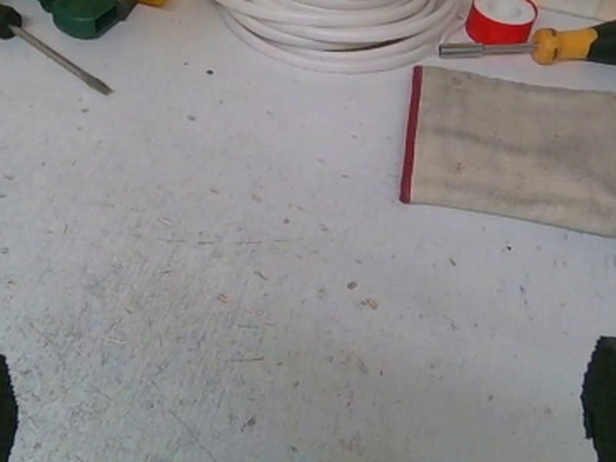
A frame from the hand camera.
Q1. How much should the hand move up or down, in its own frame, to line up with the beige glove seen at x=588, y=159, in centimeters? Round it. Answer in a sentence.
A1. In the end effector's frame, the vertical correction needed to align with the beige glove seen at x=588, y=159 is 11 cm down.

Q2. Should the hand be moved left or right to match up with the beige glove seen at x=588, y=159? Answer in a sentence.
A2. The lateral correction needed for the beige glove seen at x=588, y=159 is to the right.

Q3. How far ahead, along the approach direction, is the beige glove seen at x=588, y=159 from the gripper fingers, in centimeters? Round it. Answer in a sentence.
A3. The approach depth from the fingertips to the beige glove seen at x=588, y=159 is about 28 cm.

